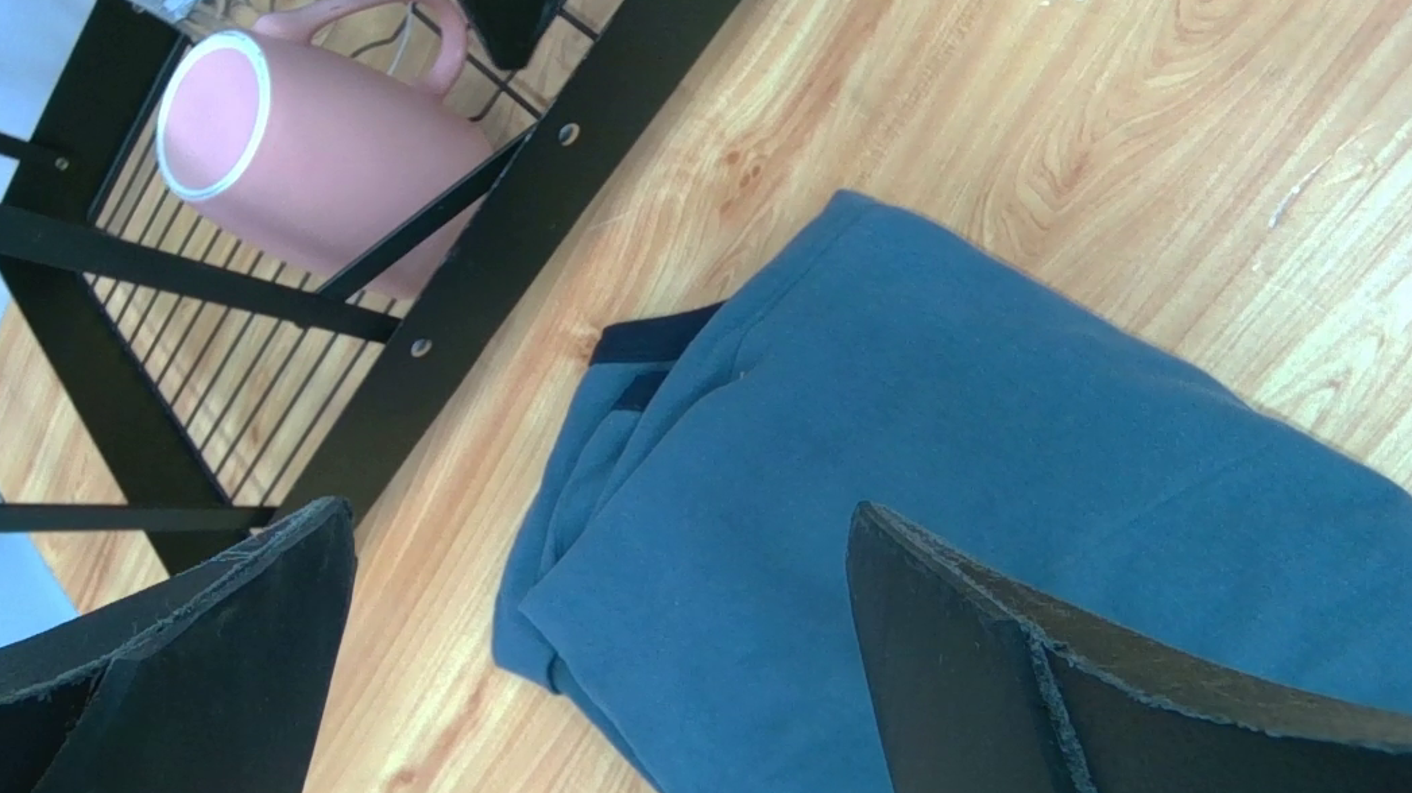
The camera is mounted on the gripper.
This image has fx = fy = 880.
Does the pink mug fall inside the left half of the frame?
Answer:
Yes
If this photo were rotated 90 degrees clockwise, would the pink mug end up nearer the top or bottom?
Answer:
Top
